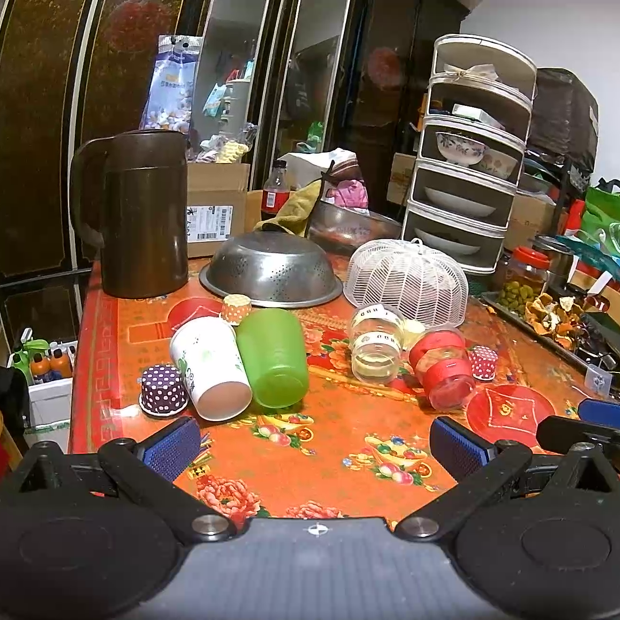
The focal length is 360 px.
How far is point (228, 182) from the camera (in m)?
0.63
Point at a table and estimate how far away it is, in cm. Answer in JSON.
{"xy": [343, 429], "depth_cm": 32.8}
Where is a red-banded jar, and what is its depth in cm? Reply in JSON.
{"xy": [442, 368], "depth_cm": 34.5}
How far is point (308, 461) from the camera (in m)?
0.29
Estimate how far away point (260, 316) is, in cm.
34.9
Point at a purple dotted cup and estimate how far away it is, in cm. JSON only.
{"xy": [161, 390], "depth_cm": 29.1}
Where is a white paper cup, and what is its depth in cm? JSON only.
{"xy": [212, 366], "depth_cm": 29.0}
